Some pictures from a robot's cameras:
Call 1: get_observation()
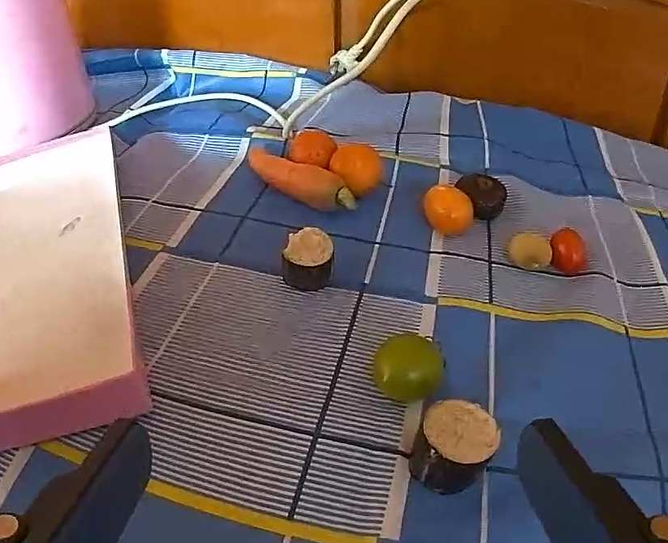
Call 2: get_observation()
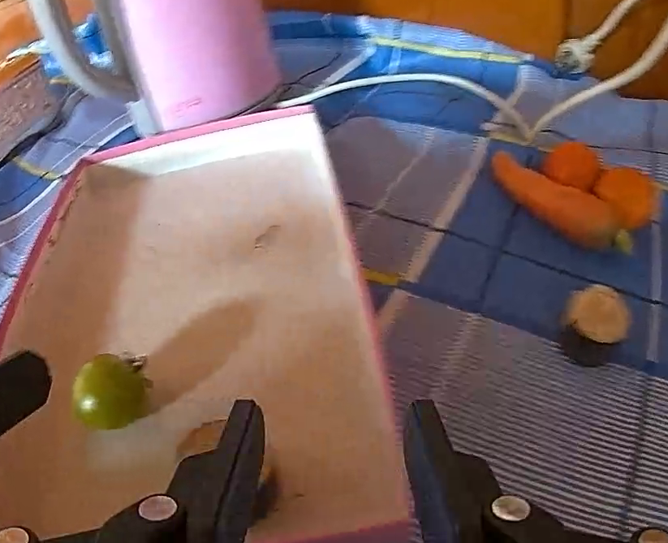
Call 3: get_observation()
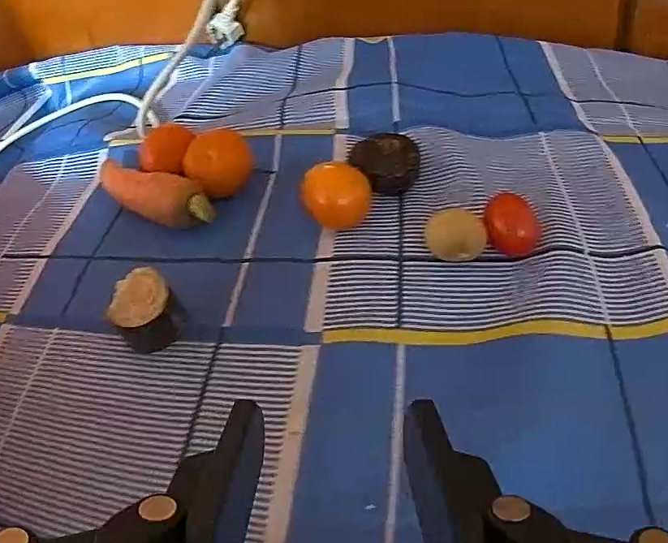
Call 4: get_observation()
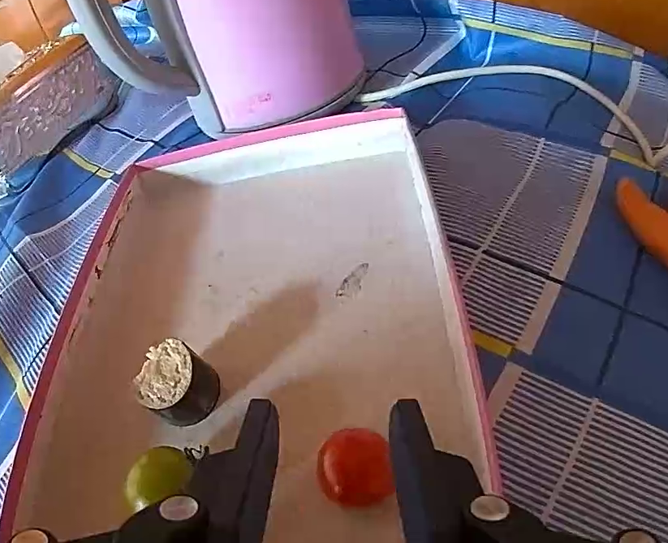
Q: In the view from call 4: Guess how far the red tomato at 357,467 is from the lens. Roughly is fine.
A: Judging by eye, the red tomato at 357,467 is 16 cm from the camera.
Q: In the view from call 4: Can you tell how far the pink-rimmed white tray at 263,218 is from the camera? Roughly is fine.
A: Seen from the camera, the pink-rimmed white tray at 263,218 lies at a depth of 29 cm.
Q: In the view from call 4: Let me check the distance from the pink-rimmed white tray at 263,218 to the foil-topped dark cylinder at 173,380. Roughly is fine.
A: A string stretched from the pink-rimmed white tray at 263,218 to the foil-topped dark cylinder at 173,380 would measure 12 cm.
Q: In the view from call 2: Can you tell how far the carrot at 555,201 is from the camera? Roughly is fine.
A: Judging by eye, the carrot at 555,201 is 27 cm from the camera.
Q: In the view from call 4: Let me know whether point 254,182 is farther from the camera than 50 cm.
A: Nope
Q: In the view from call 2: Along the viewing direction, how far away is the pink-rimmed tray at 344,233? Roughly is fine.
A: Seen from the camera, the pink-rimmed tray at 344,233 lies at a depth of 24 cm.
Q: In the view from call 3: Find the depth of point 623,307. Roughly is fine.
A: From the lens, point 623,307 is about 20 cm away.
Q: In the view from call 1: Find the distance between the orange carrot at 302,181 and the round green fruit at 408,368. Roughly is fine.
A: The vector from the orange carrot at 302,181 to the round green fruit at 408,368 has a length of 18 cm.
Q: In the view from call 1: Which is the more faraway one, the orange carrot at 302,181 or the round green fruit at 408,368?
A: Seen from the camera, of the orange carrot at 302,181 and the round green fruit at 408,368 the further one is the orange carrot.
